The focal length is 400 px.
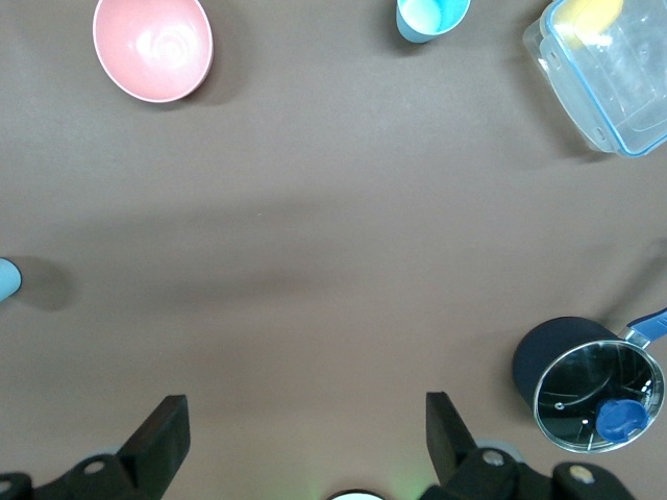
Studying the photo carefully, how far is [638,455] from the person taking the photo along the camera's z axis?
654 mm

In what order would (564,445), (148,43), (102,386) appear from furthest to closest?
(102,386) > (564,445) > (148,43)

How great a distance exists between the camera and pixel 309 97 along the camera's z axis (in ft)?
1.71

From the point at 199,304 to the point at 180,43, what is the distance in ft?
1.16

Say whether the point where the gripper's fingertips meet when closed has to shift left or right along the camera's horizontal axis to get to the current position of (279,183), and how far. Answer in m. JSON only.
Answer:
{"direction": "left", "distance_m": 0.066}

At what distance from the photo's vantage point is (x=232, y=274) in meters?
0.58

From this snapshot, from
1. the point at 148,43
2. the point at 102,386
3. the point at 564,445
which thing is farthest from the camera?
the point at 102,386

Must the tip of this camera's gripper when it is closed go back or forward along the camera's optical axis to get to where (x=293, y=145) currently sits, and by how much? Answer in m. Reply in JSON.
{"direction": "forward", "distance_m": 0.372}

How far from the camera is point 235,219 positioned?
563 millimetres

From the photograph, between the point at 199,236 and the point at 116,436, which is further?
the point at 116,436

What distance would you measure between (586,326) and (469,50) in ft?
1.33

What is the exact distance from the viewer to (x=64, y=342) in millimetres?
618

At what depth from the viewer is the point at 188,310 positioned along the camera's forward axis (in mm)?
601

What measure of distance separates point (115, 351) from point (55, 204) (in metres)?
0.23

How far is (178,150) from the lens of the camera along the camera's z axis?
1.772ft

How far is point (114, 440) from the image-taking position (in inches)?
26.17

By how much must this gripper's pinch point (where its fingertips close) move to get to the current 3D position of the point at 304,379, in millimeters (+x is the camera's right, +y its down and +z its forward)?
(-38, 140, 464)

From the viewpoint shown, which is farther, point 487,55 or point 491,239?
point 491,239

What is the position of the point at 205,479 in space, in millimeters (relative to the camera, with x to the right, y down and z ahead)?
(-222, 390, 683)

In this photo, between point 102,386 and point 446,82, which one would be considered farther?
point 102,386

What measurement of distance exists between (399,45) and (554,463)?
2.272ft

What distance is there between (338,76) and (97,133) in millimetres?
330

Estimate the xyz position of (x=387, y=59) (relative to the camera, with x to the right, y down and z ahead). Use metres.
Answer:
(0.064, -0.243, 0.507)

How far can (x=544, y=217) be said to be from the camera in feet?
1.82

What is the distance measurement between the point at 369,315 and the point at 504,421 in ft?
0.95

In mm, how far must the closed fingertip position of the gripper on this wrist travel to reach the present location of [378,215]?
416

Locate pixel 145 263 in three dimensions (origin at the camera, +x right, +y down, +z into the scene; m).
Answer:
(-0.277, 0.016, 0.582)
